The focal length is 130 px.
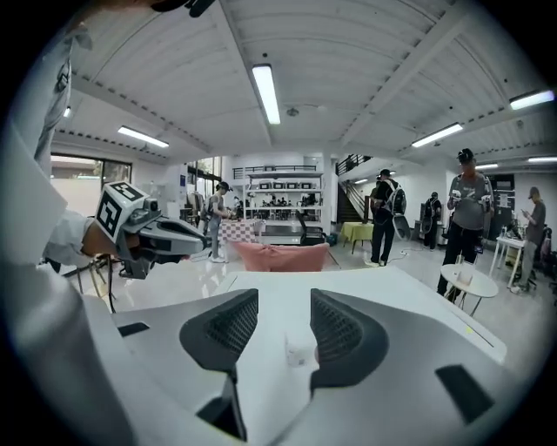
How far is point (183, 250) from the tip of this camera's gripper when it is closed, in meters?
0.15

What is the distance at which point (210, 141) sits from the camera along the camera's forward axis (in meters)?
3.34

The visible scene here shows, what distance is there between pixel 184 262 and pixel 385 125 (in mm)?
5613

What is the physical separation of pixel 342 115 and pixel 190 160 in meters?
4.91

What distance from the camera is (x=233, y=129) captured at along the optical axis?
9.345 feet

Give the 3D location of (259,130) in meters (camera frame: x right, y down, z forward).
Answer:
(-0.528, -2.463, 2.988)

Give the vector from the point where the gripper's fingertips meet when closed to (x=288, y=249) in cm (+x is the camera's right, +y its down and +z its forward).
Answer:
(5.2, 7.7, 60.6)

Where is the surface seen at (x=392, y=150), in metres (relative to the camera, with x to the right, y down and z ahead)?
(3.641, -2.435, 3.183)

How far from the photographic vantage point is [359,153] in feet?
11.17

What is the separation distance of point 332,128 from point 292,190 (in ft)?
6.18

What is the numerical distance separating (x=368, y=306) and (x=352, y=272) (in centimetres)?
58.5

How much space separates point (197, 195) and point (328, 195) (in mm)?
6078

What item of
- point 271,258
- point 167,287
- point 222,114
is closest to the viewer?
point 271,258

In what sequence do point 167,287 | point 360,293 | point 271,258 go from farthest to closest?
point 167,287, point 271,258, point 360,293

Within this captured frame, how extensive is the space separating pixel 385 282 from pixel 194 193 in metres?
7.39

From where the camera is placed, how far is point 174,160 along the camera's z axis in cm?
399.6

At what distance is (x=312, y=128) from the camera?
2.84 meters

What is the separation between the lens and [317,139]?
134.58 inches

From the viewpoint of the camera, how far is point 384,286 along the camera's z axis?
0.41 meters

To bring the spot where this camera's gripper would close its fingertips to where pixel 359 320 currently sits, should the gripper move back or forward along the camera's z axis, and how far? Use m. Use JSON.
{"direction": "back", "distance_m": 0.055}

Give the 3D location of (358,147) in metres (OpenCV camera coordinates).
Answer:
(2.356, -2.359, 3.352)

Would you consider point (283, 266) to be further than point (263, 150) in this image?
No

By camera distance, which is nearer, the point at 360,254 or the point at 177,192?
the point at 360,254

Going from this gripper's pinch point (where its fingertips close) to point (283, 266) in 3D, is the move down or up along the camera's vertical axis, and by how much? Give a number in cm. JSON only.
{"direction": "down", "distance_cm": 17.9}

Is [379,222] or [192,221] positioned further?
[192,221]

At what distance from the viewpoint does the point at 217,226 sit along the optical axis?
2601 mm

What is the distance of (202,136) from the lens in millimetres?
2965
